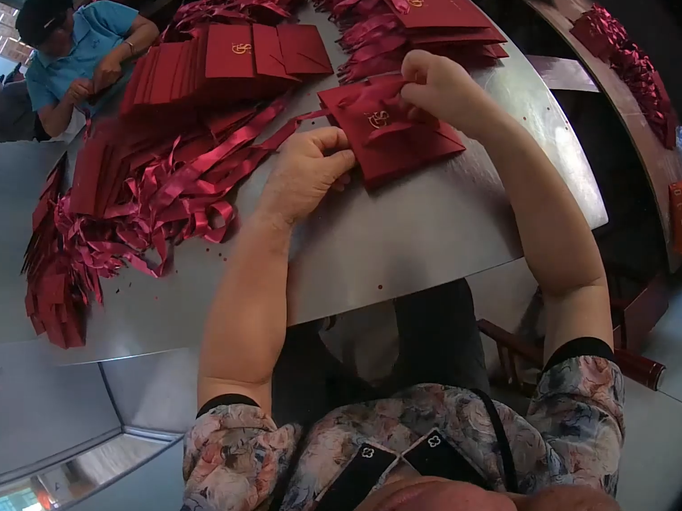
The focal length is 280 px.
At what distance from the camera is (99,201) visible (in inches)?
13.83

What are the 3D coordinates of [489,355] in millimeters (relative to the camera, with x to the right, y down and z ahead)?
(573, 369, 890)

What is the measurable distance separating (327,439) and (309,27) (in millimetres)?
612

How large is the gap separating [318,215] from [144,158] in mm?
293

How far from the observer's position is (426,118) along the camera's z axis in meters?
0.29

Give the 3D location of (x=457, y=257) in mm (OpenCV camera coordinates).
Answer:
(140, 2, 313)

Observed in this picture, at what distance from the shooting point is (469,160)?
302 millimetres

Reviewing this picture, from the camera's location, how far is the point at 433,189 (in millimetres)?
313

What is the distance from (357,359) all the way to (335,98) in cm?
89.4

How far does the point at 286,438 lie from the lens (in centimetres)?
25.7

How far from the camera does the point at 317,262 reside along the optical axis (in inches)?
13.05

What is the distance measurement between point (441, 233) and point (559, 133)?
10.12 inches

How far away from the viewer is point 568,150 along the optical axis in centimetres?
27.8

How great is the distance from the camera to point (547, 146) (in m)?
0.28

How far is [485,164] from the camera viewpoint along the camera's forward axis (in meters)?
0.30

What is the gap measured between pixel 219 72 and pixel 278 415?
2.549 feet

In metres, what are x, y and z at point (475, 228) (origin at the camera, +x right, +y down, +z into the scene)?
(0.166, -0.034, 0.310)
